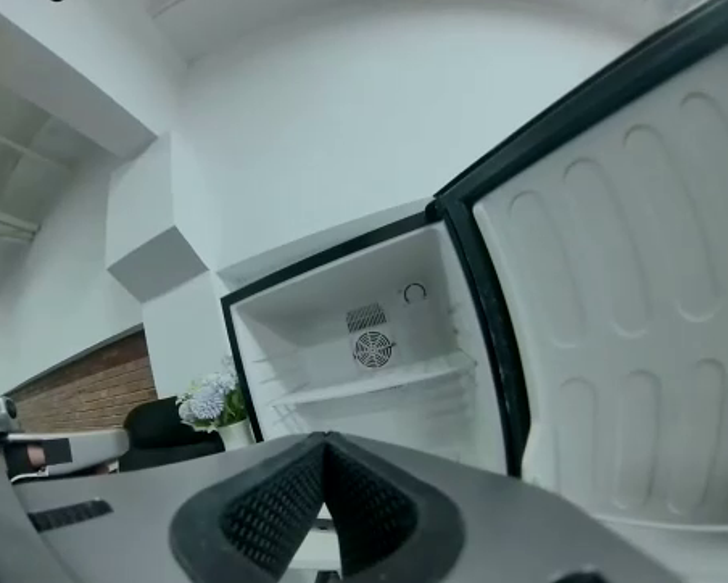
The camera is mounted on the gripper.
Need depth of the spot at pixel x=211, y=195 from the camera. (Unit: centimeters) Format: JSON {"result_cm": 82.3}
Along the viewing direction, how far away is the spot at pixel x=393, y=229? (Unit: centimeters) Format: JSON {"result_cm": 32.9}
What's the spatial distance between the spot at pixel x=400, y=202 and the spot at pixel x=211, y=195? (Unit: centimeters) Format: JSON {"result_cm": 71.5}
